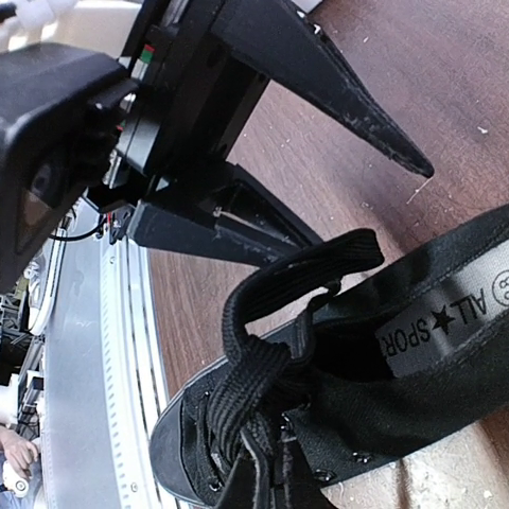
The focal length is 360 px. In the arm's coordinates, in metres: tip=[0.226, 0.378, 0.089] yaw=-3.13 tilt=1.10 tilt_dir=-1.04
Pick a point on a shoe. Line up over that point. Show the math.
Shoe: pixel (391, 360)
Going straight down, the gripper lands at: (322, 439)
Error right in the picture: about 0.012 m
Error up in the picture: about 0.028 m
Picture right, in the arm's axes = (cos(yaw), sin(yaw)) = (cos(-3.13), sin(-3.13)) = (-1.000, -0.012)
Picture up, in the arm's axes = (-sin(yaw), cos(yaw)) = (0.012, -1.000)
Move = error right * picture right + error up * picture up = 0.012 * (-1.000, -0.012) + 0.028 * (0.012, -1.000) = (-0.012, -0.028) m
Goal = tip + move = (0.226, 0.378) + (-0.012, -0.028) = (0.214, 0.350) m
Length of the move = sqrt((-0.012)^2 + (-0.028)^2) = 0.030 m
Lined up already (within 0.02 m)? 0.030 >= 0.02, so no
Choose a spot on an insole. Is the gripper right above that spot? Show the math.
Insole: pixel (471, 297)
Going straight down, the gripper lands at: (322, 439)
Error right in the picture: about 0.050 m
Error up in the picture: about 0.043 m
Picture right, in the arm's axes = (cos(yaw), sin(yaw)) = (cos(-3.13), sin(-3.13)) = (-1.000, -0.012)
Picture up, in the arm's axes = (-sin(yaw), cos(yaw)) = (0.012, -1.000)
Move = error right * picture right + error up * picture up = 0.050 * (-1.000, -0.012) + 0.043 * (0.012, -1.000) = (-0.049, -0.044) m
Goal = tip + move = (0.226, 0.378) + (-0.049, -0.044) = (0.177, 0.334) m
Length of the move = sqrt((-0.049)^2 + (-0.044)^2) = 0.066 m
Lined up (within 0.02 m)? 0.066 >= 0.02, so no
